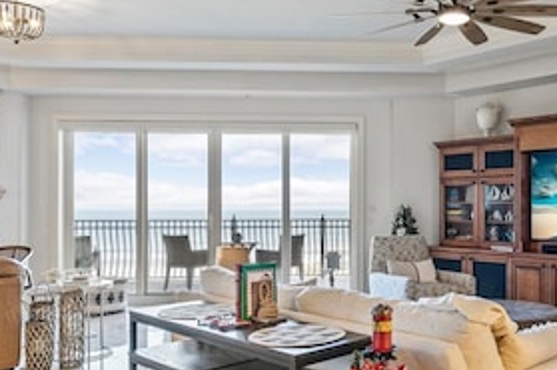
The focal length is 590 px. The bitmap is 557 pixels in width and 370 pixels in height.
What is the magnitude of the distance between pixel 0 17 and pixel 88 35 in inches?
76.9

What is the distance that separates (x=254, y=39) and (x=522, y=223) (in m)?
3.53

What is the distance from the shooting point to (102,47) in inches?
271

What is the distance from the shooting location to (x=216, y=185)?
8066 mm

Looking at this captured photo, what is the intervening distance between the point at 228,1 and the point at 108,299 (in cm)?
389

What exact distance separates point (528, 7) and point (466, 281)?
3.39 meters

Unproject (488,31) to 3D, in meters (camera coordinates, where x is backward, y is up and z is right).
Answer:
(-5.76, 1.58, 2.15)

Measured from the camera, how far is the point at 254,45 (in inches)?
263

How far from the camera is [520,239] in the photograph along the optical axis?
6024 mm

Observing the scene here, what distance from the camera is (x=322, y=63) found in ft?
21.8

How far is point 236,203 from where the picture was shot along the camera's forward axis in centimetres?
809

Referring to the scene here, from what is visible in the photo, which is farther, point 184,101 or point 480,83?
point 184,101

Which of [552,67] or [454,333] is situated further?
[552,67]

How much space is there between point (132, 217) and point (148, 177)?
55 centimetres

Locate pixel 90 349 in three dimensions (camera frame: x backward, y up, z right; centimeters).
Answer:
(-593, -153, -166)

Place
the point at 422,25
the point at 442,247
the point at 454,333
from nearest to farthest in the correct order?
the point at 454,333 → the point at 422,25 → the point at 442,247

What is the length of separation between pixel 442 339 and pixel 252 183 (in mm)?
5848

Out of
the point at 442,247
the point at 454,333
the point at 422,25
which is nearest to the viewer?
the point at 454,333

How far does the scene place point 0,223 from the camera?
775 centimetres

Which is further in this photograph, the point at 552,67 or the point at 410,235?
the point at 410,235

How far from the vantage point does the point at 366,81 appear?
23.6 ft

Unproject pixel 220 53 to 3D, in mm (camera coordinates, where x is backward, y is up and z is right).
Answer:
(-6744, 1433, -564)

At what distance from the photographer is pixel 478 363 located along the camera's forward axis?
2.34 metres
